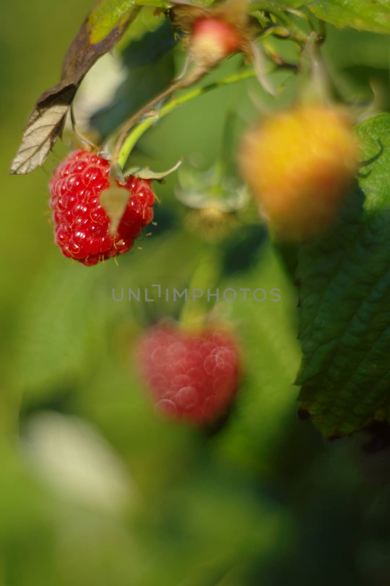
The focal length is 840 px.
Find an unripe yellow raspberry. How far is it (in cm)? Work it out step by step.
Pixel: (300, 168)
Endpoints: (285, 238), (314, 104)
Span in the image = √((314 - 285)² + (238 - 104)²) = 137 px
True span ≈ 2.0 cm
Depth = focal length · true span / span in the image = 840 · 2.0 / 137 = 12.3 cm
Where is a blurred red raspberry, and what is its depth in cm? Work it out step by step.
Pixel: (190, 370)
Endpoints: (141, 338), (231, 398)
Span in the image = √((231 - 141)² + (398 - 338)²) = 108 px
True span ≈ 2.3 cm
Depth = focal length · true span / span in the image = 840 · 2.3 / 108 = 17.9 cm
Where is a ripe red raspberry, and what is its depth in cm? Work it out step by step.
Pixel: (90, 212)
Endpoints: (65, 158), (119, 253)
Span in the image = √((119 - 65)² + (253 - 158)²) = 109 px
True span ≈ 1.7 cm
Depth = focal length · true span / span in the image = 840 · 1.7 / 109 = 13.1 cm
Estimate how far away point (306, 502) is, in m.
0.193
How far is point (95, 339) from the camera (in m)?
0.182
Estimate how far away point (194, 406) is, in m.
0.171
